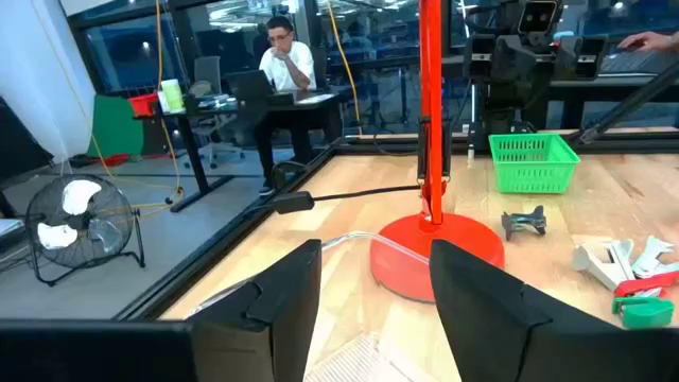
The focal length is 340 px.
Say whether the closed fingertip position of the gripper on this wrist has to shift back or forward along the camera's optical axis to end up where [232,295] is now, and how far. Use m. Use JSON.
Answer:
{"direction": "back", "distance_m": 0.042}

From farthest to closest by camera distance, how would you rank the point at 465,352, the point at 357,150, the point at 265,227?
the point at 357,150, the point at 265,227, the point at 465,352

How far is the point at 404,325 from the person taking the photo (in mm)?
327

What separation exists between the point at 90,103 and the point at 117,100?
323mm

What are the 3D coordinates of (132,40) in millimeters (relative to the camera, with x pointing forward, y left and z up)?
(3739, 2315, 1688)

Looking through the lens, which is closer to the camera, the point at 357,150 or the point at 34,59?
the point at 357,150

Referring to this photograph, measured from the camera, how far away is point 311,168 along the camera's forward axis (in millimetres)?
731

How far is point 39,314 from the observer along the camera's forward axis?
5.929 feet

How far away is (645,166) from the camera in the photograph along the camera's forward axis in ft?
1.919

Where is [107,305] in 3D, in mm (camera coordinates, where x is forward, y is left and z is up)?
(1810, 1251, -590)

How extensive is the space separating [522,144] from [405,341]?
0.480 metres

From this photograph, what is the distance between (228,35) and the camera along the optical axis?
3.499 metres

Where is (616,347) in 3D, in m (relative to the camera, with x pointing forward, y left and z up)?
(0.042, -0.034, -0.019)

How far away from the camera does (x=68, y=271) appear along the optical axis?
7.134 feet

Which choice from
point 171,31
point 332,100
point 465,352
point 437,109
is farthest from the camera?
point 171,31

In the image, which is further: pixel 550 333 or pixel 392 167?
pixel 392 167

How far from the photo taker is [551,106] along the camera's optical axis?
1.131 m

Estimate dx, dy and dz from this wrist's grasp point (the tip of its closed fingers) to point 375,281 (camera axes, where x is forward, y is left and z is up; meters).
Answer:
(0.282, -0.027, -0.080)

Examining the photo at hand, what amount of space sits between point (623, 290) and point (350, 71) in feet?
11.123

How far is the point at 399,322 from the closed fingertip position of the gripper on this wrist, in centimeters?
25.0

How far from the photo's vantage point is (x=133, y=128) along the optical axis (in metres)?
3.721

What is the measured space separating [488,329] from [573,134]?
0.787m

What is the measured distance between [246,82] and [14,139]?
107.88 inches

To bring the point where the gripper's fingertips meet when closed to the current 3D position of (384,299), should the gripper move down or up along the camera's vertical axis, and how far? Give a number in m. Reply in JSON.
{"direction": "down", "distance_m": 0.092}

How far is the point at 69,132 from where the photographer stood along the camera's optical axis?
357.8 centimetres

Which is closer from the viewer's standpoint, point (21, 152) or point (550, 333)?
point (550, 333)
